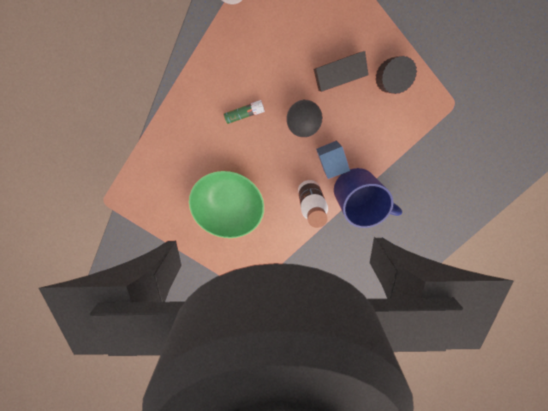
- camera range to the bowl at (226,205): 49.9 cm.
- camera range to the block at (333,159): 41.6 cm.
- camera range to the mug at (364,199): 49.2 cm.
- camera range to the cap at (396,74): 37.3 cm.
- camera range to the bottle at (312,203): 40.3 cm.
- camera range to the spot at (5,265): 141.8 cm.
